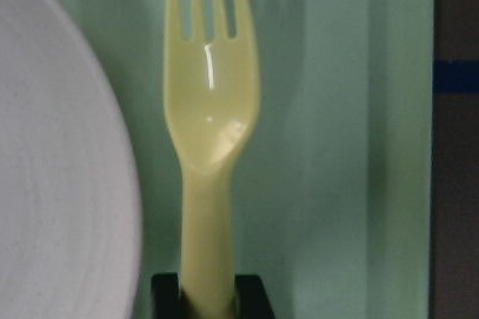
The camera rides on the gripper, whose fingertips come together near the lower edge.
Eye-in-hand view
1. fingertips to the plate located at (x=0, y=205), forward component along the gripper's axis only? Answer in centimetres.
1.7
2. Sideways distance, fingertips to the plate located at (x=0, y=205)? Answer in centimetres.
left 6.5
